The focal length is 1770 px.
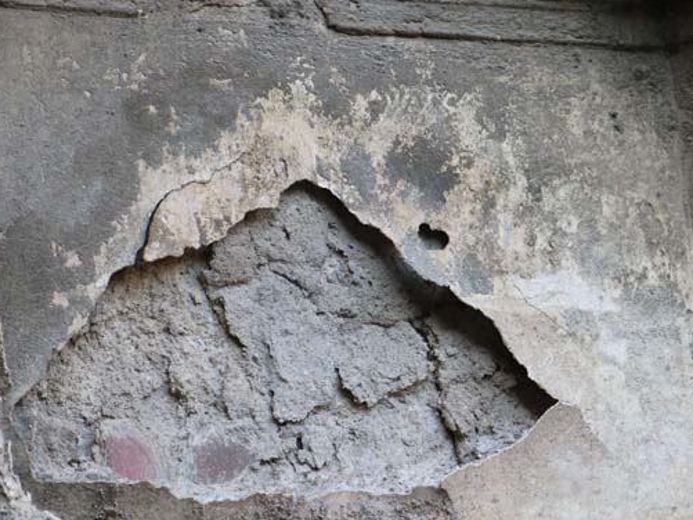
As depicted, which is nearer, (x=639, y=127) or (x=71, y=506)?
(x=71, y=506)

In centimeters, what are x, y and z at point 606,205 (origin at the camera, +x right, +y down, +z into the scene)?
(43, -9, 294)

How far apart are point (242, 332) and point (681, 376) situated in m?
0.74

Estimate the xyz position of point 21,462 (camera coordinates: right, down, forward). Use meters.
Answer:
(-0.46, 0.28, 2.55)

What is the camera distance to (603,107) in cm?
298

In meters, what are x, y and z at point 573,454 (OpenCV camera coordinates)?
(0.36, 0.31, 2.82)

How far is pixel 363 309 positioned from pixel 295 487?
30 centimetres

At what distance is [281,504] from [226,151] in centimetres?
54

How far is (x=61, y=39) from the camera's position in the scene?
2.69m

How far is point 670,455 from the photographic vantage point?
2.88 meters

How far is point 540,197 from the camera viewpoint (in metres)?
2.90

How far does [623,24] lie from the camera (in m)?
3.03

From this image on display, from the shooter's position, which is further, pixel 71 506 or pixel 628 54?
pixel 628 54

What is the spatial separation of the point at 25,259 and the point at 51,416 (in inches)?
9.0

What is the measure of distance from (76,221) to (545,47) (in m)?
0.86

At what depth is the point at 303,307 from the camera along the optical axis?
109 inches

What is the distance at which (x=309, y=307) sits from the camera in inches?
109

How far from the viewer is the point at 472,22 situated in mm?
2920

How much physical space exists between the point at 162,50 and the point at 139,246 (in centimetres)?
31

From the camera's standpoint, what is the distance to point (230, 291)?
107 inches
